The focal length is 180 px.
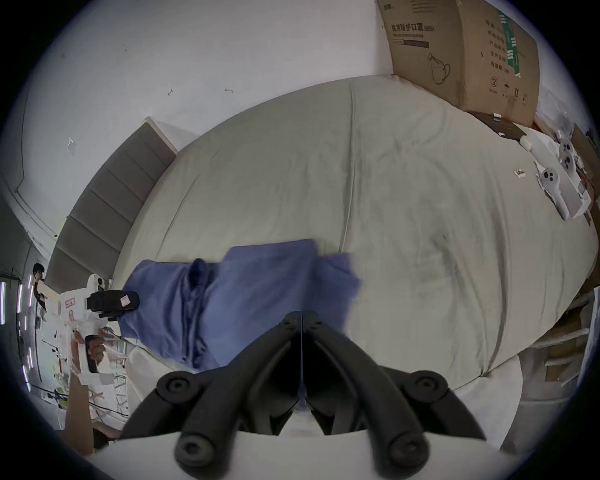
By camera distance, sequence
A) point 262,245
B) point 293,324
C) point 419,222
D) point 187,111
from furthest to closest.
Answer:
1. point 187,111
2. point 262,245
3. point 419,222
4. point 293,324

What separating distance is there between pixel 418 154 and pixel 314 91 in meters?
0.675

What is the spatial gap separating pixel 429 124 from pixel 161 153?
1.384 metres

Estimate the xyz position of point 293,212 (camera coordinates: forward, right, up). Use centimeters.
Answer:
(27.7, -1.0, 4.3)

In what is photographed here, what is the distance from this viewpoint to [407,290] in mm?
168

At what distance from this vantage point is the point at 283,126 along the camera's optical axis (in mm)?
476

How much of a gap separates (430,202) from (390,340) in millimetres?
192

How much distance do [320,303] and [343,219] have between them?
0.387ft

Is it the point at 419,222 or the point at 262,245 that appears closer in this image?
the point at 419,222

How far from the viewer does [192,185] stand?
0.493 m

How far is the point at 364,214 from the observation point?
23.4 centimetres

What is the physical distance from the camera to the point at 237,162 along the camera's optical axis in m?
0.446

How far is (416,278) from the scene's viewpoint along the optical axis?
17.0cm

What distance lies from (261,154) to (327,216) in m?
0.291

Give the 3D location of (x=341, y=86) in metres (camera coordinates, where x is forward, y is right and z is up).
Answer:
(0.586, 0.188, 0.694)

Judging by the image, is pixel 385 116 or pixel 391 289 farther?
pixel 385 116

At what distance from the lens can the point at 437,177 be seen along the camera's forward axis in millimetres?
221

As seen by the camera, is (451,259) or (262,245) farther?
(262,245)

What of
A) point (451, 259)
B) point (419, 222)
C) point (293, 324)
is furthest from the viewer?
point (419, 222)

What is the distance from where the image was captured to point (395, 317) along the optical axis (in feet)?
0.523

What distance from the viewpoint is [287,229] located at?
0.866 ft

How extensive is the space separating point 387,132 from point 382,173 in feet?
0.491

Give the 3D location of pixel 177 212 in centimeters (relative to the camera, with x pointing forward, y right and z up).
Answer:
(43.9, -35.8, 8.1)
